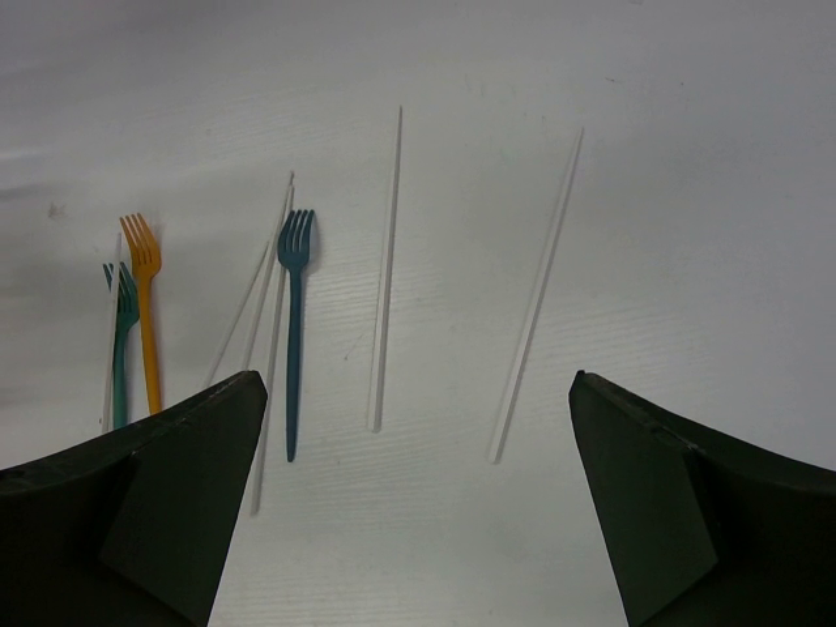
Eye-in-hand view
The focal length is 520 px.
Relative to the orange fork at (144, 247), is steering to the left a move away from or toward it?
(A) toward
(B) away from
(A) toward
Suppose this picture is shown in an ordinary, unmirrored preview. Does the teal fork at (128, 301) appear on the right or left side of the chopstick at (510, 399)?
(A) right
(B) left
(B) left
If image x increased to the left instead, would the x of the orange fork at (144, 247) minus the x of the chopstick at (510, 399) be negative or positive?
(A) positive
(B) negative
(A) positive
